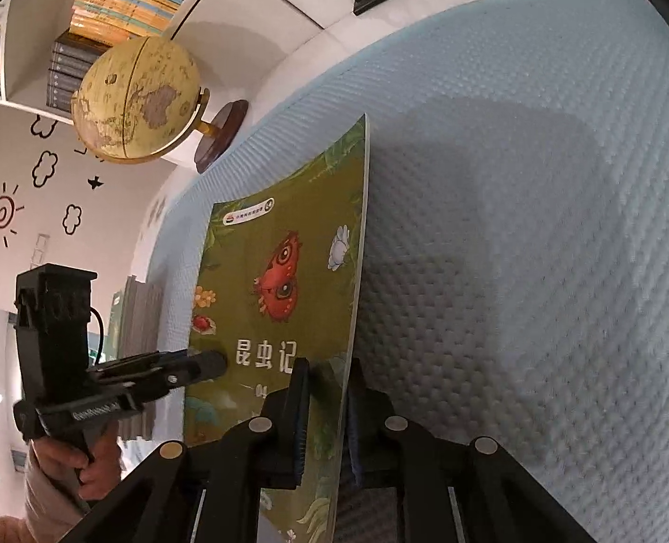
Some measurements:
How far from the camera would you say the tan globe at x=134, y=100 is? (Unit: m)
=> Approx. 0.241m.
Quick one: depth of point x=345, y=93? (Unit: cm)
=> Approx. 19.5cm.
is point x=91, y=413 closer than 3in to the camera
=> No.
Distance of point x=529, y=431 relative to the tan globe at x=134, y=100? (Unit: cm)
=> Approx. 43.3cm.
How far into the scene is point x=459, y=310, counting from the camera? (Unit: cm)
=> Approx. 10.1cm.
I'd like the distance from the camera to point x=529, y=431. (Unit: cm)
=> Approx. 6.9cm.
